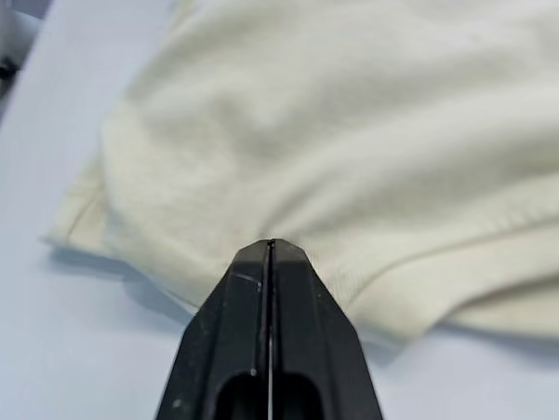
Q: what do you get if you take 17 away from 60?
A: you get 43.
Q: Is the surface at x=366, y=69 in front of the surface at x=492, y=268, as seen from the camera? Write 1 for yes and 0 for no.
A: 0
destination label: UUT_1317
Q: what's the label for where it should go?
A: UUT_1317
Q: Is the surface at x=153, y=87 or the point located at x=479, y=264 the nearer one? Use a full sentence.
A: Comparing the surface at x=153, y=87 and the point located at x=479, y=264, the smaller distance from the camera belongs to the point located at x=479, y=264.
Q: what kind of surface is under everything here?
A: it's a smooth, plain white surface, like a tabletop.
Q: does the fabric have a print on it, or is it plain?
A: plain, with soft wrinkles
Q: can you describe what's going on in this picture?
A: a piece of cream-colored cloth lies loosely bunched on a white surface. a black gripper reaches in from the bottom with its tips together, right by the edge of the cloth. the view is a bit blurry in places.
